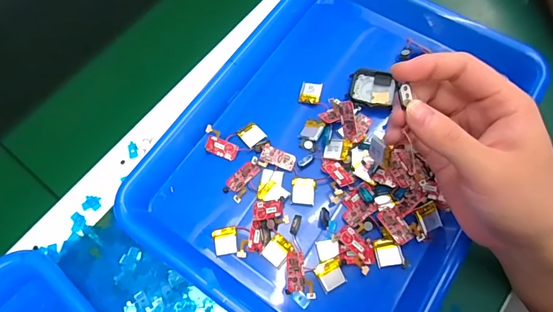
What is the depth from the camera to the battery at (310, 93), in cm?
34.3
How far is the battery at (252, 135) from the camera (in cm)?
33.2
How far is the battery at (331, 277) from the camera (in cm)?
28.0
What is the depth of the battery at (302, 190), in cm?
30.6
